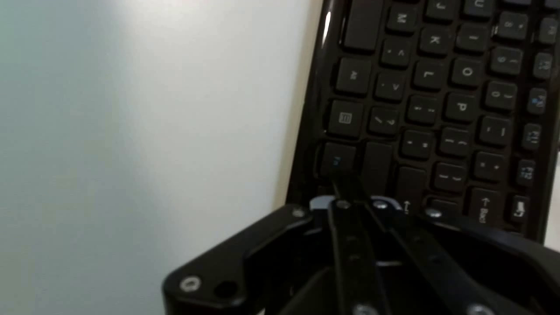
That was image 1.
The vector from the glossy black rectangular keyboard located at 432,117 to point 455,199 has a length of 0.04 m.
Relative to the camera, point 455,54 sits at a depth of 0.17 m.
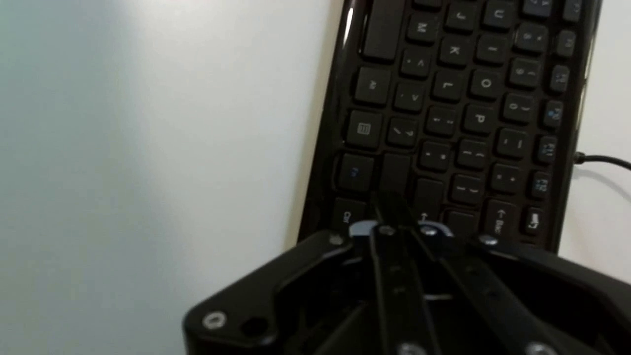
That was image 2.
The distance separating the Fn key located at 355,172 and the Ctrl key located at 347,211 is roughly 0.02 m.
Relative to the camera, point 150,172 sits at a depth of 0.20 m.
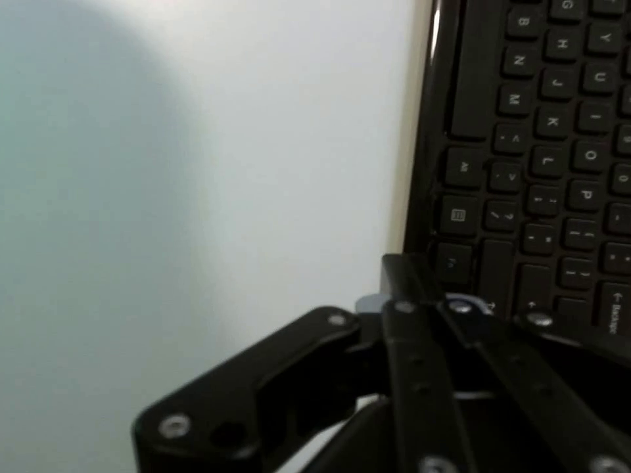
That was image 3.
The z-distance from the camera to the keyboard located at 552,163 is 0.23 m.
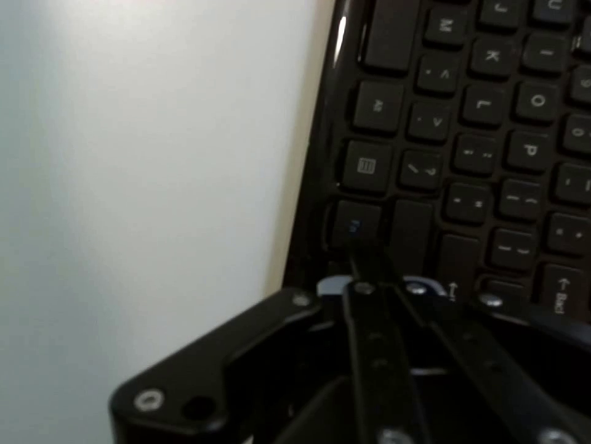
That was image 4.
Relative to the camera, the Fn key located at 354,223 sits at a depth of 0.17 m.
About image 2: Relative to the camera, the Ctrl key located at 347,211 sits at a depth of 0.19 m.
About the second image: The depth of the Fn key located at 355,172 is 0.19 m.
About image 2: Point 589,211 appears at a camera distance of 0.21 m.
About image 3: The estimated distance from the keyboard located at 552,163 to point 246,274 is 0.16 m.
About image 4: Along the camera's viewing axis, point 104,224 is 0.19 m out.
